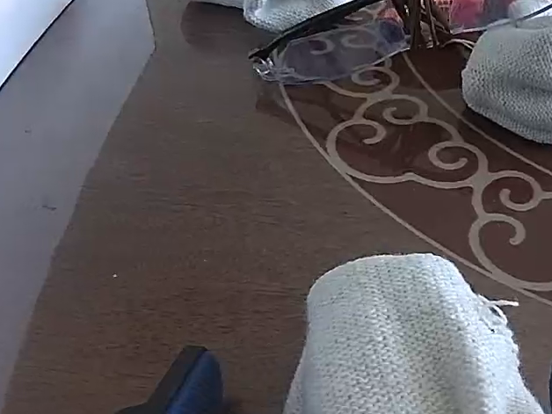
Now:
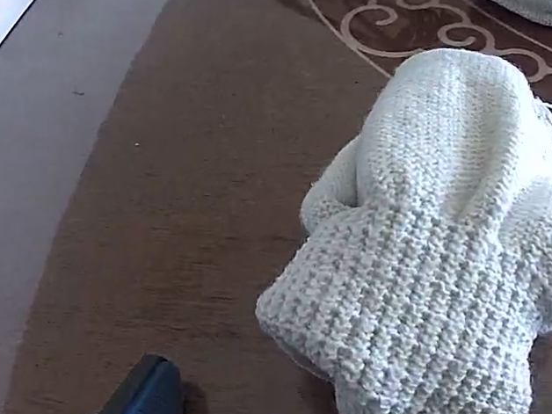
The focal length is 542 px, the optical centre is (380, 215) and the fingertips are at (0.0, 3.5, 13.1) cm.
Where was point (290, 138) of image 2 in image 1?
[278, 278]
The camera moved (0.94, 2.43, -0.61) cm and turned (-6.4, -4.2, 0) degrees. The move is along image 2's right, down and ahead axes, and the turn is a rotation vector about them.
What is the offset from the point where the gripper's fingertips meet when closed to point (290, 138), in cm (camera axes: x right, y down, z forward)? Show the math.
Match in image 1: (278, 278)
Lens distortion: small
Without the rotation = (278, 278) rotated by (6.4, 4.2, 0) degrees = (319, 217)
Parallax in y = 217 − 138 = 79 px
Pixels from centre = 217 − 215 = 2 px
Depth = (focal length × move down − pixels from centre × move ahead) ÷ parallax = (542 × 2.43 − 2 × (-0.61)) ÷ 79 = (1317.06 − (-1.22)) ÷ 79 = 1318.28 ÷ 79 = 16.7 cm
Right of the camera = (x − centre x) × depth ÷ focal length = (290 − 380) × 16.7 ÷ 542 = -2.8 cm
Down from the camera = (y − centre y) × depth ÷ focal length = (138 − 215) × 16.7 ÷ 542 = -2.4 cm
Offset = (right, down, depth) − fingertips = (-2.8, -2.4, 16.7) − (0.0, 3.5, 13.1) = (-2.8, -5.9, 3.6) cm
Would closing now pinch that exact spot? no
